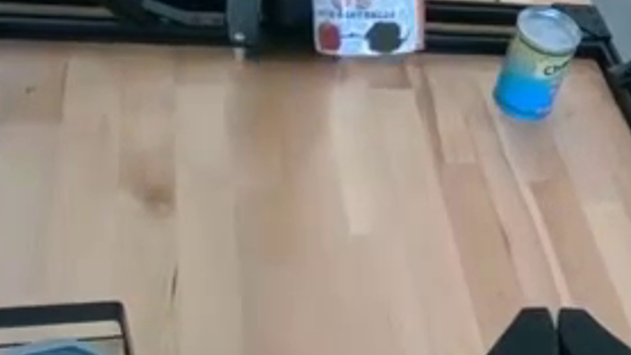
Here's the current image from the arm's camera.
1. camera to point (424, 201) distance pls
69.3 cm
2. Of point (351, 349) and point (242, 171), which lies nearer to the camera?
Point (351, 349)
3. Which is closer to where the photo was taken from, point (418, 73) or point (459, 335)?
Point (459, 335)
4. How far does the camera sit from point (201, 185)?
68.1 cm
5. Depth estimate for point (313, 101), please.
76.6 cm
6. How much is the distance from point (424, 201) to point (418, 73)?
18.0 cm
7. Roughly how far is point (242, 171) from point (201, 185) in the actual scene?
3.8 cm
